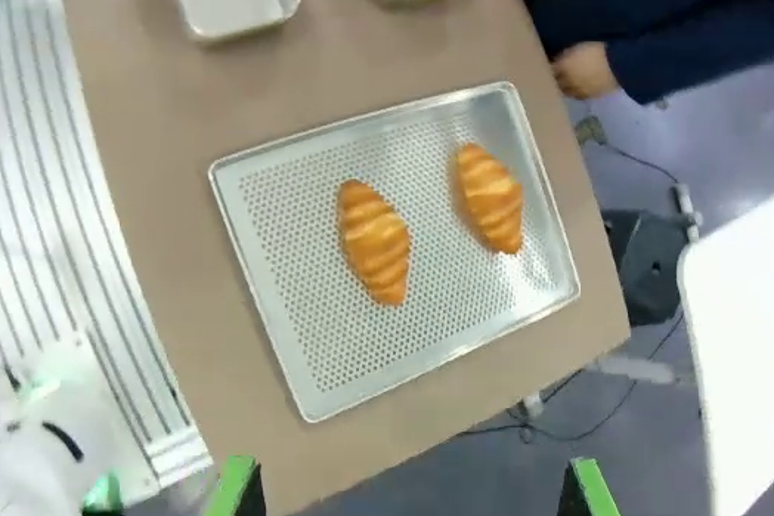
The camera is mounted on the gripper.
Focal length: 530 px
> Suppose the length of the tray seen at (344,346) minus the length of the croissant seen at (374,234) came out above zero. Must something have gone wrong?
1) no
2) yes
1
> Is a small cleared corner of the counter enough for the tray seen at (344,346) if it's enough for the croissant?
1) yes
2) no
2
